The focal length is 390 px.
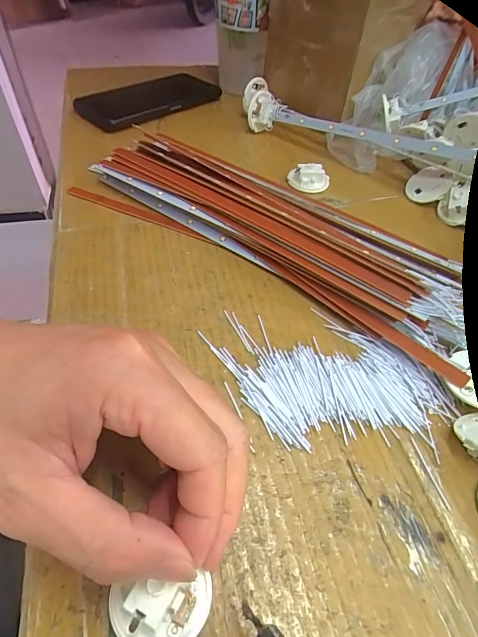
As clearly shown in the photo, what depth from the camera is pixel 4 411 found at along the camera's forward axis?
0.125 meters

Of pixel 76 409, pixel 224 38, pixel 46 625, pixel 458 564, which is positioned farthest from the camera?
pixel 224 38

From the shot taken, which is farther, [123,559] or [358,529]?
[358,529]

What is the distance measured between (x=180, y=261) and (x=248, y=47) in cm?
32.3

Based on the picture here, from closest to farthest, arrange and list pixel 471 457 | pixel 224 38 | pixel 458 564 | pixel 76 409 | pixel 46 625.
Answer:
pixel 76 409, pixel 46 625, pixel 458 564, pixel 471 457, pixel 224 38

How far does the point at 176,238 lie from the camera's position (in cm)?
30.8

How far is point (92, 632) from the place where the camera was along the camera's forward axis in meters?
0.149

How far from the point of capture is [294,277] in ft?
0.896

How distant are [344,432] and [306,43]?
376mm

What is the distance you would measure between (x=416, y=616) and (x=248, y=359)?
0.139 metres

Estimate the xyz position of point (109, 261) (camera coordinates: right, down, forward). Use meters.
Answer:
(-0.094, -0.042, 0.285)

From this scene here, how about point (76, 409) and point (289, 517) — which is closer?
point (76, 409)

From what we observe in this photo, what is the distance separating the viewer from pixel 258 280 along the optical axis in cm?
27.7

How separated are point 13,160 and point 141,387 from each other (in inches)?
61.65

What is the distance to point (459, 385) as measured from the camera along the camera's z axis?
21.4 cm

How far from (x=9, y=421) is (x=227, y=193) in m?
0.228

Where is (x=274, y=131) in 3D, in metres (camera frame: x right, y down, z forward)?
(0.039, -0.203, 0.426)

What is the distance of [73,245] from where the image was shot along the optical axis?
11.45 inches

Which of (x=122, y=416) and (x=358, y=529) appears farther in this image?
(x=358, y=529)

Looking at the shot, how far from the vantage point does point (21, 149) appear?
1342 mm

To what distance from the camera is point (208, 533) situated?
0.142m

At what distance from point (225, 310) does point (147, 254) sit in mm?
79

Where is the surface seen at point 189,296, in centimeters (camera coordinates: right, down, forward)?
(-3.4, -1.5, 26.6)
